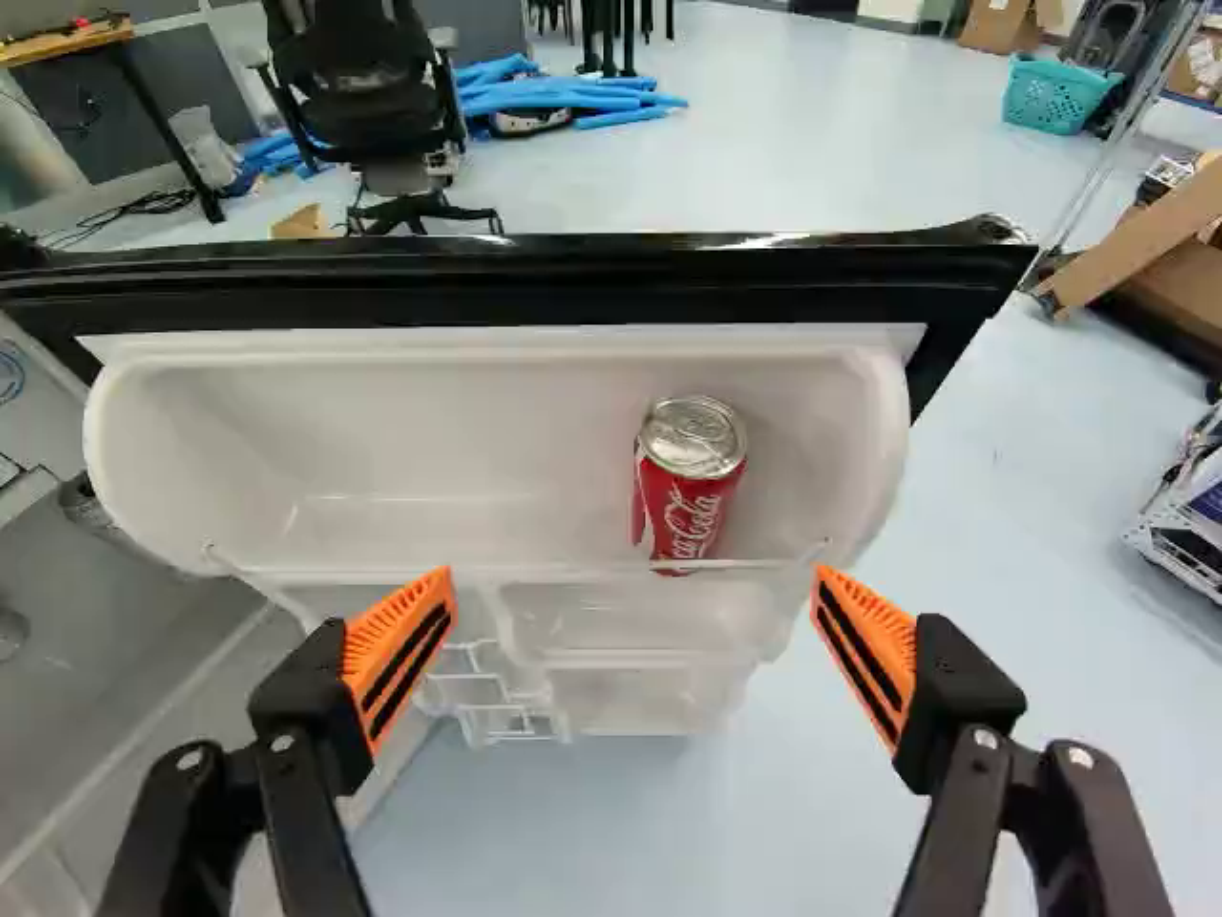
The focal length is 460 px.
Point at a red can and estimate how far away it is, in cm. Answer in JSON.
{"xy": [684, 505], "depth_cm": 21.9}
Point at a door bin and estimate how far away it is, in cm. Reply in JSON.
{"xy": [342, 459], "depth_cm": 28.3}
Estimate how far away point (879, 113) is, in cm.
294.9
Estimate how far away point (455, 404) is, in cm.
24.7
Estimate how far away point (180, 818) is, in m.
0.087
